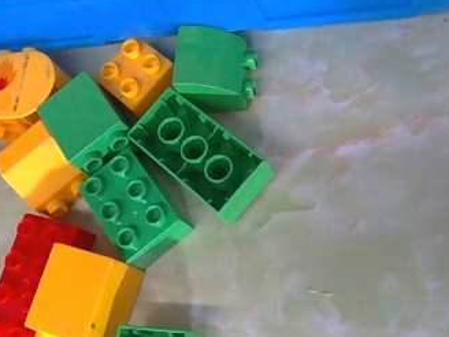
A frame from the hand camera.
**Does a leftward nudge carry the orange block at (85,293) away from the centre or toward the centre of the image?**
Away from the centre

**If the long green brick at (222,170) slides left in the image, does the sideways gap between it and the orange block at (85,293) get smaller?**
Yes

**Scanning this photo from bottom to top, which do you reach first, the long green brick at (222,170) or the orange block at (85,293)?**
The orange block

